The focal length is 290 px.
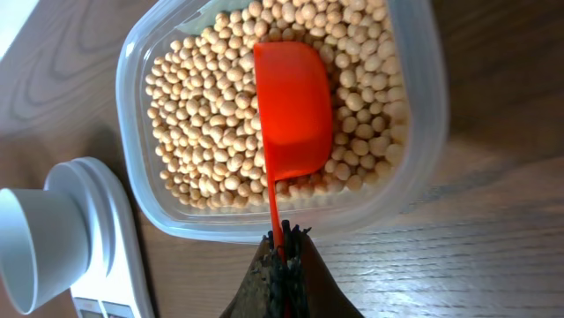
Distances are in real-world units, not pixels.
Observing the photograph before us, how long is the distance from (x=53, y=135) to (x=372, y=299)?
18.39 inches

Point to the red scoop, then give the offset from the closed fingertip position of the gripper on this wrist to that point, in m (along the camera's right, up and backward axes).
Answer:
(293,111), offset (0.006, 0.052, -0.015)

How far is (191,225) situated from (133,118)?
0.074 metres

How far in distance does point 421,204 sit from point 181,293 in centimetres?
23.3

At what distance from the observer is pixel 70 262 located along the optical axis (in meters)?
0.265

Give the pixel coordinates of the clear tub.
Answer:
[423, 115]

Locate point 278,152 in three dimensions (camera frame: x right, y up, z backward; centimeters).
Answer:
(0.0, 0.2, -11.1)

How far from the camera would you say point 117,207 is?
286mm

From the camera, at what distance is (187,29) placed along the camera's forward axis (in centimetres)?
14.8

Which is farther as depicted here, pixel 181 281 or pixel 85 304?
pixel 85 304

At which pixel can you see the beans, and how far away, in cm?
(195,132), 15.5 cm

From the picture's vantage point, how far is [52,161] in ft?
1.377

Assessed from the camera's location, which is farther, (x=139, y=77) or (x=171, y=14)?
(x=139, y=77)

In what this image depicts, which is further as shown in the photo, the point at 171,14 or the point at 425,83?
the point at 171,14

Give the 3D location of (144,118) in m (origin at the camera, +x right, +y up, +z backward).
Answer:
(-0.081, 0.023, -0.171)

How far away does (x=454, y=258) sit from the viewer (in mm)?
143

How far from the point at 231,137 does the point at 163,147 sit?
2.05 inches

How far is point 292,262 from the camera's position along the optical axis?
3.01 inches

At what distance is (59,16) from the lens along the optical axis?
36.8cm

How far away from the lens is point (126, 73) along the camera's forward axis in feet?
0.535
